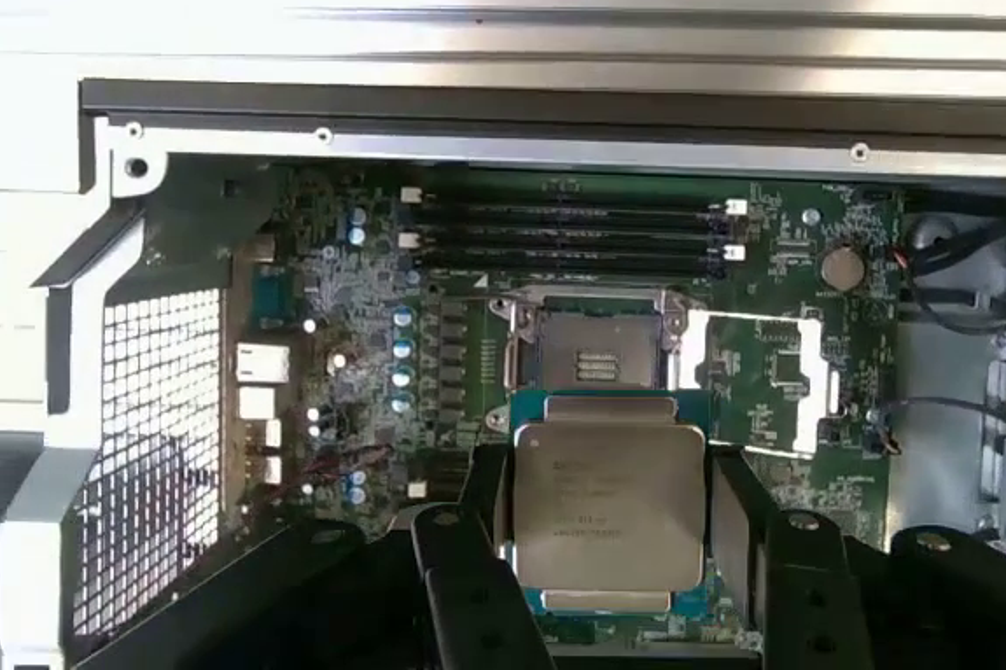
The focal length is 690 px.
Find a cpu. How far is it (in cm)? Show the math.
Position in the image: (607, 511)
Endpoints: (605, 609), (612, 398)
Size in the image = √((612 − 605)² + (609 − 398)²) = 211 px
Physical size ≈ 4.8 cm
Depth = focal length × physical size / size in the image = 690 × 4.8 / 211 = 15.7 cm
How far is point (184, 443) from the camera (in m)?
0.270
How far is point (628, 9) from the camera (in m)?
0.177
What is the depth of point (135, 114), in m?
0.179
